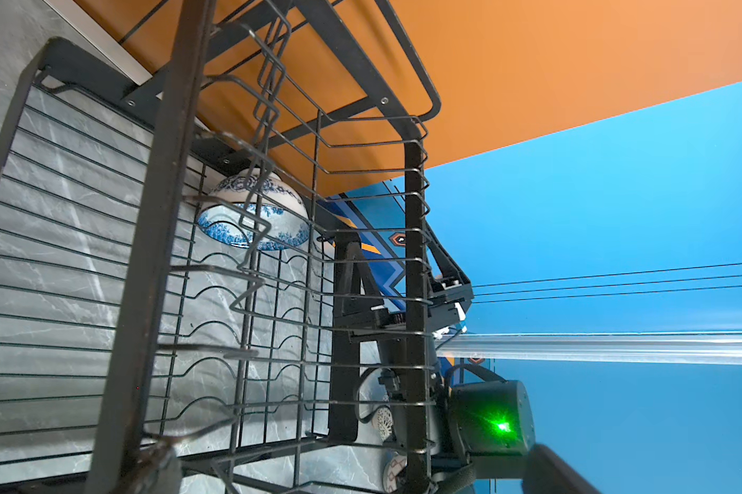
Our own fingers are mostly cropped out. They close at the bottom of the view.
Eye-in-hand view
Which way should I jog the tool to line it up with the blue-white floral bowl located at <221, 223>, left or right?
left
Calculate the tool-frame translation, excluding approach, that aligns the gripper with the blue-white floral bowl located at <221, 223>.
5.3 inches to the left, then 1.6 inches down
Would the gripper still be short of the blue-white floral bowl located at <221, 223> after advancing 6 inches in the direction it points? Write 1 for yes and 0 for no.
1
